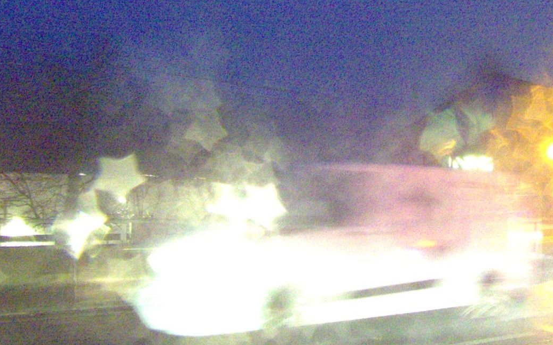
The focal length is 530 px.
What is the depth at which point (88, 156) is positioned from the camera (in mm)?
33818

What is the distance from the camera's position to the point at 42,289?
7229 mm

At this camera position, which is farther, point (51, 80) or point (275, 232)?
point (51, 80)

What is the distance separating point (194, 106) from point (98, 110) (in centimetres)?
531

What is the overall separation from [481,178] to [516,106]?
2411 centimetres

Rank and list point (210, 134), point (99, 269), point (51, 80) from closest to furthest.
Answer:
point (99, 269) → point (51, 80) → point (210, 134)

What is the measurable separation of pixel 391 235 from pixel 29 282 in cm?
478

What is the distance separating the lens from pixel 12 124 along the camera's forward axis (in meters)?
26.3

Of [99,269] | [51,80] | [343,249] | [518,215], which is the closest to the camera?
[343,249]

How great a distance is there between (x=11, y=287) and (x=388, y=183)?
5.01 meters

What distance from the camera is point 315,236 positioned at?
18.1ft

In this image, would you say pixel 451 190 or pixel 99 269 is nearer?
pixel 451 190

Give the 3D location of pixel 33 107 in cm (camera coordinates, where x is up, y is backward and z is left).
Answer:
(292, -2627, 1136)

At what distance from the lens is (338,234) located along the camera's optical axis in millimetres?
5597

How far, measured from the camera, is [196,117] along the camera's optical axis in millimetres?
30847

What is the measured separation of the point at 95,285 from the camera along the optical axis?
751 centimetres

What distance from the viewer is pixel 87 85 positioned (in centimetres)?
2997

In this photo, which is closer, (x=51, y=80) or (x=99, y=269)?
(x=99, y=269)

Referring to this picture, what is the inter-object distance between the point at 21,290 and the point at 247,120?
2422 cm

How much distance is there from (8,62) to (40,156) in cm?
472

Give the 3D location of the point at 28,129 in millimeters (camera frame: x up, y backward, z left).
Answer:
(2397, -32820, 14523)

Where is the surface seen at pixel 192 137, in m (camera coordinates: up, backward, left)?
(1.88, -30.11, 4.60)

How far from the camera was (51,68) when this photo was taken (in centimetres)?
3104
